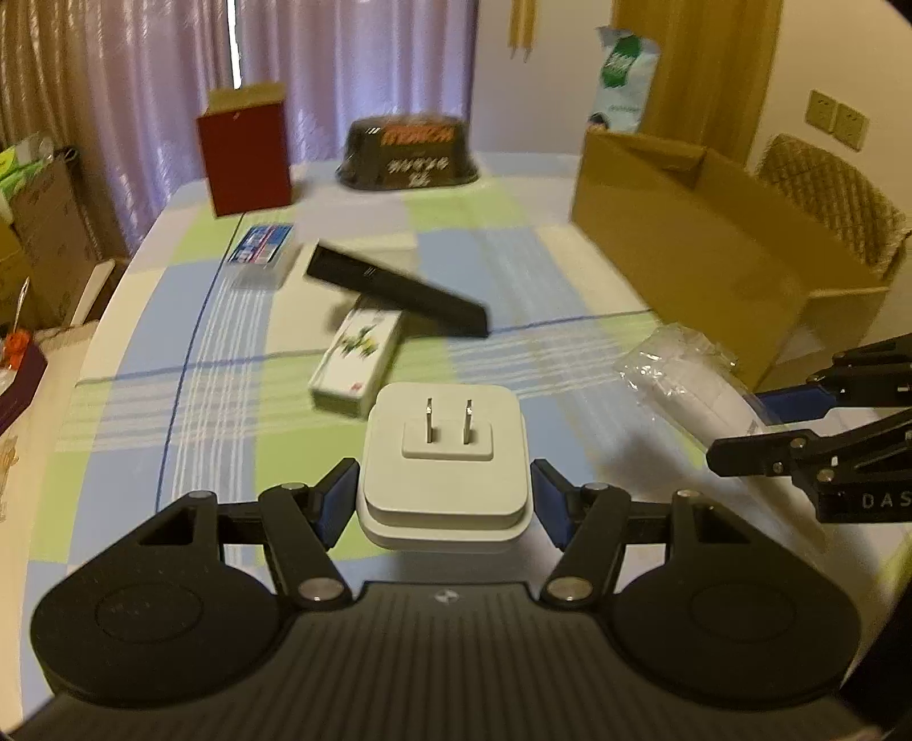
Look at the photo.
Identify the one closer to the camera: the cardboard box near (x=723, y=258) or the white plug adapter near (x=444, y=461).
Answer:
the white plug adapter
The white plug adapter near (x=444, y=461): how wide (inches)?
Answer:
2.1 inches
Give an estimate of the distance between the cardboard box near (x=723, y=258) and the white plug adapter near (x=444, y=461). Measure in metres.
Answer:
0.285 metres
